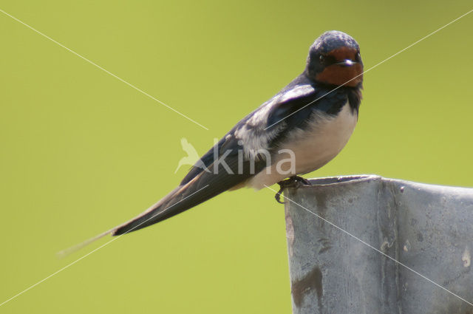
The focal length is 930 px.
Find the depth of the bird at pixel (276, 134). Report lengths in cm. 45 cm
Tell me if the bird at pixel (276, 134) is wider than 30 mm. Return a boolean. True
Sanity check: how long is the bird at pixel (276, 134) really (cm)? 16 cm
